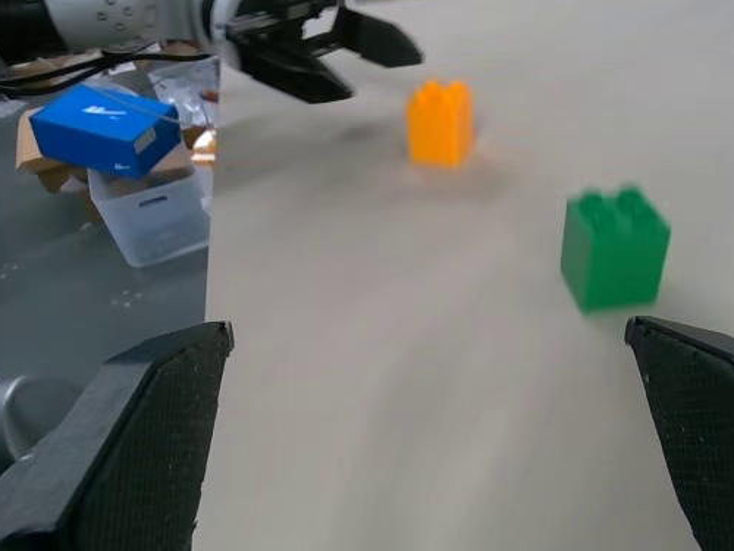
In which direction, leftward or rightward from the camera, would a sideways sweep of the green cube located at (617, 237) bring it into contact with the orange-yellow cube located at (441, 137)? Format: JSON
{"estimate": "leftward"}
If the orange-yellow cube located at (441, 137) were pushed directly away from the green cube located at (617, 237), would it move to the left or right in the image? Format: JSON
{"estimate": "left"}
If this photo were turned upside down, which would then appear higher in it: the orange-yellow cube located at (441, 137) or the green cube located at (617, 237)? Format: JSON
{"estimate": "the green cube"}
